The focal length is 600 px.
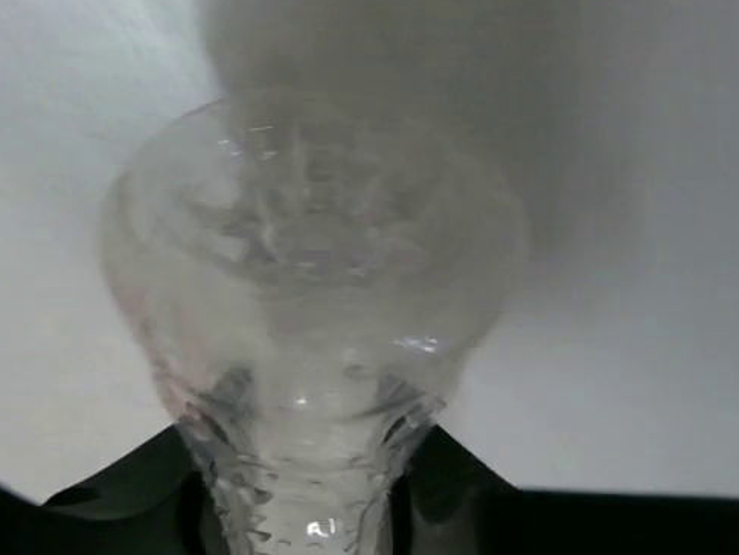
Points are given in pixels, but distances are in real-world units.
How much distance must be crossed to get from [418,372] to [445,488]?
0.098 meters

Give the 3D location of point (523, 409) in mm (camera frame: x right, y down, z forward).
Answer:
(51, 44, 198)

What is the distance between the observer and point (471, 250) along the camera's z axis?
14.7 cm

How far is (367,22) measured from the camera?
0.375ft

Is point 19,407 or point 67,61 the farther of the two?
point 19,407

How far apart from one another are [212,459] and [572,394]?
0.423ft

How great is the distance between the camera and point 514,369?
184mm

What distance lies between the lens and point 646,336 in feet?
0.581

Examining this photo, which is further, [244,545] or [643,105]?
[643,105]

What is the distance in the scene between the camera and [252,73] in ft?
0.391

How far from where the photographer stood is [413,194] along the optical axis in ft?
0.438

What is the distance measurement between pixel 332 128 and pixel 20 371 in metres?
0.125

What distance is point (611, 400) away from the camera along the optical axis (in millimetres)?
197

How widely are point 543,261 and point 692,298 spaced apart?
0.154ft

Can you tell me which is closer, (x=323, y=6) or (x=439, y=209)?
(x=323, y=6)

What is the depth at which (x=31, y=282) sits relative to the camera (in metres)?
0.151

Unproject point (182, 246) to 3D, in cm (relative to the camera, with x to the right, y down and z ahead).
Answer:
(-4.2, -0.7, 13.4)

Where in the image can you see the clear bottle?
[314,250]
